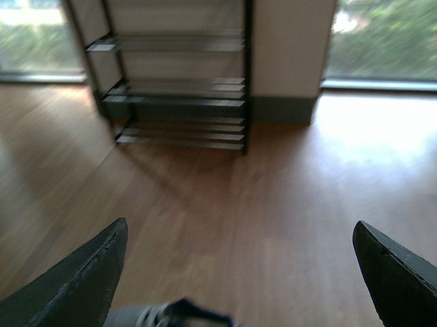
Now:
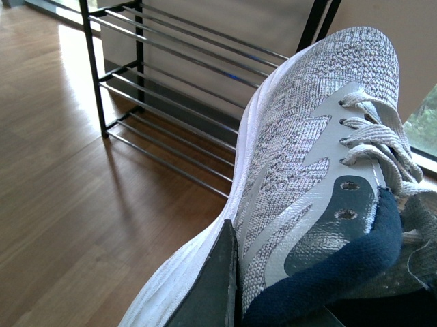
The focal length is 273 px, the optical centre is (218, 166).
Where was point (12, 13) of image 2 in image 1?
out of view
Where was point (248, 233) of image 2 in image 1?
moved
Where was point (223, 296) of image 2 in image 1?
on the gripper
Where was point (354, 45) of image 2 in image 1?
out of view
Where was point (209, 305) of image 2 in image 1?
on the gripper
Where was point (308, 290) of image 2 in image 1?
on the gripper
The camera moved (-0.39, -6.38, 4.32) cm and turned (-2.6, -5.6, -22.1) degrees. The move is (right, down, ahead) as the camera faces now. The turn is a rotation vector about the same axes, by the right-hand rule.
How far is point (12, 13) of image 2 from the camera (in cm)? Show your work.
Match in image 1: out of view, so can't triangulate
Depth by eye ≈ 148.7 cm
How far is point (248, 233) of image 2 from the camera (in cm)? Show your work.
Match in image 1: it moved, so can't triangulate
Depth by eye ≈ 8.2 cm
